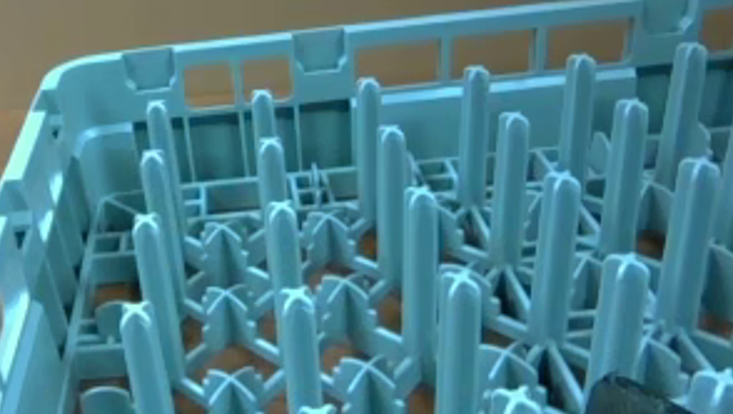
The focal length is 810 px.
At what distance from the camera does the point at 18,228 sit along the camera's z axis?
31.7 cm

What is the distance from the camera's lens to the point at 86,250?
41.0 cm

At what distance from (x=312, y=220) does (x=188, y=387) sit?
0.114 meters

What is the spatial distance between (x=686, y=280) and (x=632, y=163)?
69mm

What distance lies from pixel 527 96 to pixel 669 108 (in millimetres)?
76

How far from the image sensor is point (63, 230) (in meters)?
0.376

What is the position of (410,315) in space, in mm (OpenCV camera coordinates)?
(15, 43, 345)

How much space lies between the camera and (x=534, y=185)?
453 millimetres

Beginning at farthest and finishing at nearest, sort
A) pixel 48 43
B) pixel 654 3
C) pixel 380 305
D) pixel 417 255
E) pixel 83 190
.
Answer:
pixel 48 43 → pixel 654 3 → pixel 83 190 → pixel 380 305 → pixel 417 255

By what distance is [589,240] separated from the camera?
43.7 cm

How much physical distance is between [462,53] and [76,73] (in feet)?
0.709

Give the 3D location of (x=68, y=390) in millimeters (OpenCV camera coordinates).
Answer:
(-126, 78, 334)

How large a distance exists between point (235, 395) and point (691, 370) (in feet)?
0.610

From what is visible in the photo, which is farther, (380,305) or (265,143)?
(265,143)

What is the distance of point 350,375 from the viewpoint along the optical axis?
31.9 centimetres

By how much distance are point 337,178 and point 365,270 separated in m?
0.077

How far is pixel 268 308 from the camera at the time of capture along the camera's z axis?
1.262 feet

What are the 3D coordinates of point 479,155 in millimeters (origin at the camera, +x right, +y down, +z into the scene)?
(57, -28, 451)

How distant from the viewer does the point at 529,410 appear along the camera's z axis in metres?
0.235

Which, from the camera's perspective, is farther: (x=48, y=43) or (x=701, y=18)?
(x=48, y=43)

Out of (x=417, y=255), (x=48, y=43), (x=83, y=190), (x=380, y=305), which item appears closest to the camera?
(x=417, y=255)

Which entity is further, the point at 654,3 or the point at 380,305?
the point at 654,3

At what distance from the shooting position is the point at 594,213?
455mm
